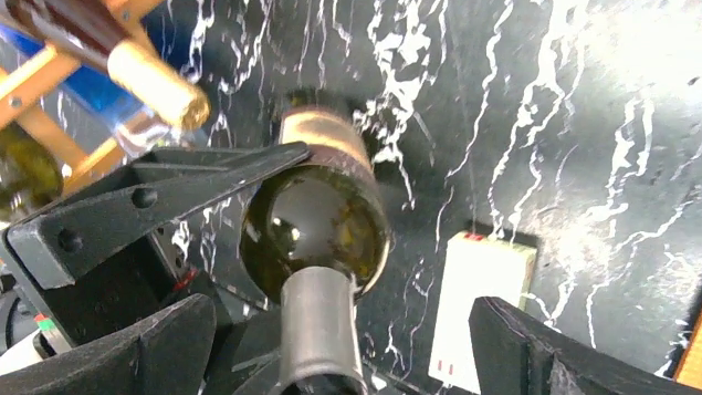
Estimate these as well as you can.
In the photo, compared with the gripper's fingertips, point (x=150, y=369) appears lower.
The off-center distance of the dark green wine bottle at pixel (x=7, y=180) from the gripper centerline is 10.7 inches left.
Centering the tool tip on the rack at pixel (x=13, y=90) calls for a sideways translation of 9.6 inches left.
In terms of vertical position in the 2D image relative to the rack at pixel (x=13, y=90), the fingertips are further down.
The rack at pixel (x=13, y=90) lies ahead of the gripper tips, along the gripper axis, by 9.0 inches.
